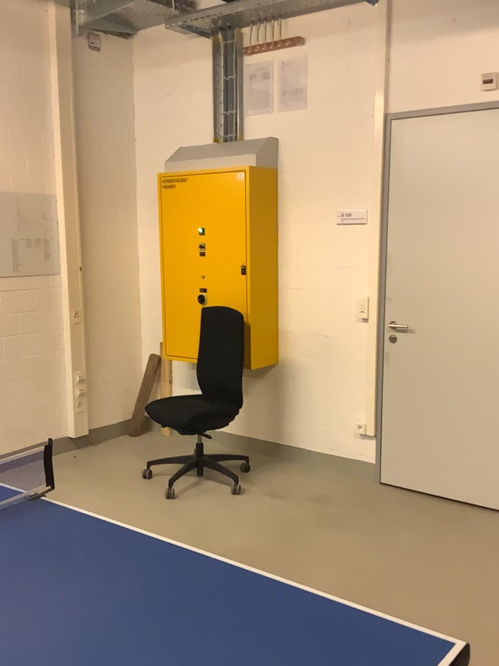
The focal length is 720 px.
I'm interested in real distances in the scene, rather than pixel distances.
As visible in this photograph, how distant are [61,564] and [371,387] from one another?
9.79 ft

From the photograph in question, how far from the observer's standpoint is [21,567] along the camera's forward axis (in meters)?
1.74

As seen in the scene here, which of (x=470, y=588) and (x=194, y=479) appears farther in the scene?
(x=194, y=479)

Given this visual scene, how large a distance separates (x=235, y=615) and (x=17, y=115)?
13.2 feet

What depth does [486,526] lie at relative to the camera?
3.83m

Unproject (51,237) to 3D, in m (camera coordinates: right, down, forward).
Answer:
(-1.35, -0.65, 4.95)

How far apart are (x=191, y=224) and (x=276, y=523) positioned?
2084 millimetres

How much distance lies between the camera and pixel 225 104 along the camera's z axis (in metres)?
4.92

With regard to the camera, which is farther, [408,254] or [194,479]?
[194,479]

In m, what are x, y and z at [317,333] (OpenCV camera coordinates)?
(0.44, 0.00, 4.71)

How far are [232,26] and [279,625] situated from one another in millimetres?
4234

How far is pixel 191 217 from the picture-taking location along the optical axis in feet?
16.0

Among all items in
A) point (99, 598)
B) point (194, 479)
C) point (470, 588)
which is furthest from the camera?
point (194, 479)

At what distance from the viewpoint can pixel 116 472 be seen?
4685mm

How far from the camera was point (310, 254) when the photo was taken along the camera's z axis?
4.67 metres

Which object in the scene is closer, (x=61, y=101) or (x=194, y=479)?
(x=194, y=479)

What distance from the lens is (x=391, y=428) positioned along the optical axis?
4.42m

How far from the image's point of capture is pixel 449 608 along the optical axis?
9.77ft

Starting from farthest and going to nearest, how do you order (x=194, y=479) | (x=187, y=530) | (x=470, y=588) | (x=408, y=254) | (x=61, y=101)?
1. (x=61, y=101)
2. (x=194, y=479)
3. (x=408, y=254)
4. (x=187, y=530)
5. (x=470, y=588)

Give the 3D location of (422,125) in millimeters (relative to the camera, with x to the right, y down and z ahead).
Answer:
(980, -1174, 4097)

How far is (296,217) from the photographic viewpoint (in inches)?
185

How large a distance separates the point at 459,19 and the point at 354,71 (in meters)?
0.66

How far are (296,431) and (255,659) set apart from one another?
3576 millimetres
